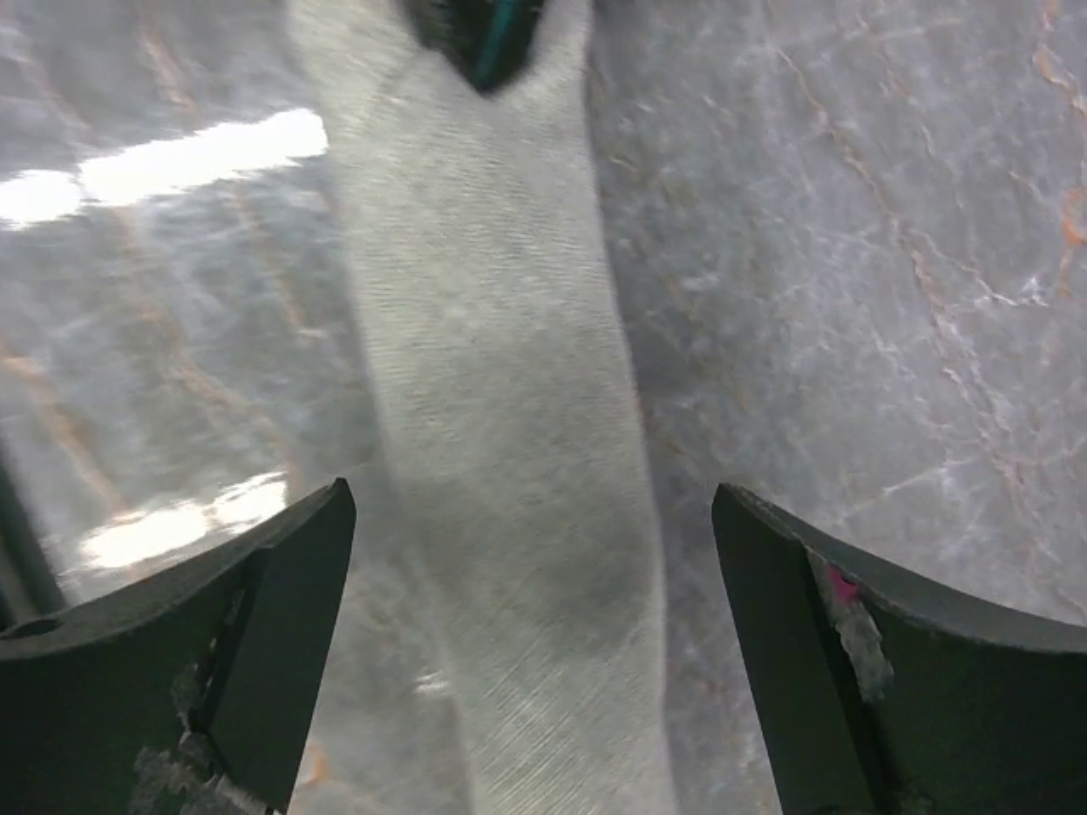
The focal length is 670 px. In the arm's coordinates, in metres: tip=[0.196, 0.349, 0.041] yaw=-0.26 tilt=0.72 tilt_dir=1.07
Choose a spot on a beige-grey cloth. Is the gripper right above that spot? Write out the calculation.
Beige-grey cloth: at (496, 347)
Where the gripper would land: (508, 467)
Offset right in the image: about -0.002 m
Offset up in the image: about 0.032 m
Image right, in the arm's axes = (cos(yaw), sin(yaw)) = (cos(-0.26), sin(-0.26)) = (0.966, -0.257)
Image up, in the arm's axes = (-sin(yaw), cos(yaw)) = (0.257, 0.966)
Move = offset right * image right + offset up * image up = -0.002 * (0.966, -0.257) + 0.032 * (0.257, 0.966) = (0.006, 0.031) m
Goal = tip + move = (0.196, 0.349) + (0.006, 0.031) = (0.202, 0.380) m
Length of the move = sqrt(0.006^2 + 0.031^2) = 0.032 m
Lined up (within 0.02 m)? 0.032 >= 0.02, so no
